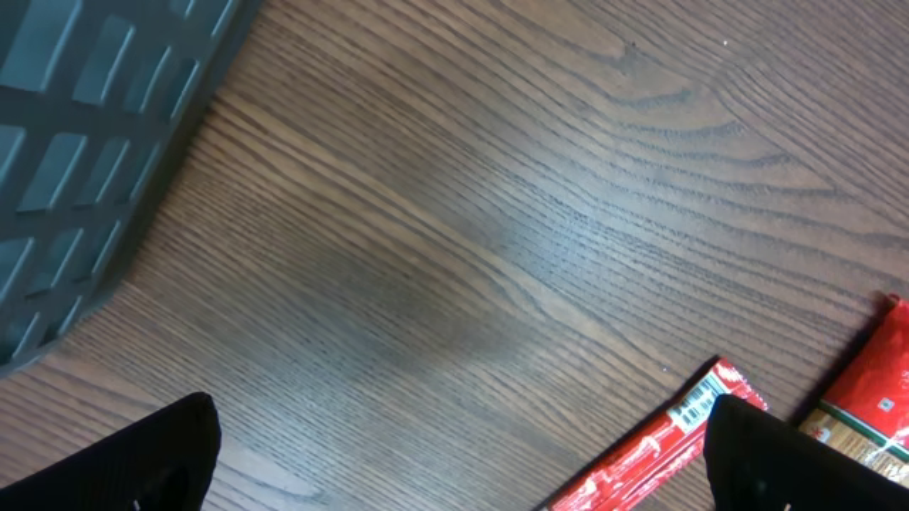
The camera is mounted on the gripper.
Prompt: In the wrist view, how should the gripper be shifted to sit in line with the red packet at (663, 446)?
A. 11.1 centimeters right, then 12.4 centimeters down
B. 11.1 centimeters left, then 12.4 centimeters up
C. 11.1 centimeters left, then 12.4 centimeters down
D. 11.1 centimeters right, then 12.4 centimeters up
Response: A. 11.1 centimeters right, then 12.4 centimeters down

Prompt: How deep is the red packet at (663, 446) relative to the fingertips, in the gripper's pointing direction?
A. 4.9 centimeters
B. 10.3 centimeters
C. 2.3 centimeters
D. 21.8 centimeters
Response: B. 10.3 centimeters

